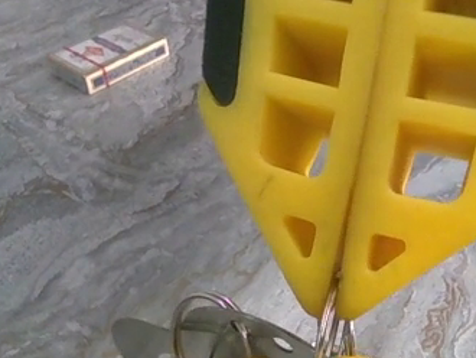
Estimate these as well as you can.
<question>For someone behind the camera facing the same way, is the small box at <106, 59> on their right-hand side?</question>
<answer>no</answer>
<question>To slide the small box at <106, 59> away from the centre of the photo, which side of it should you push on, left or right?</question>
<answer>right</answer>
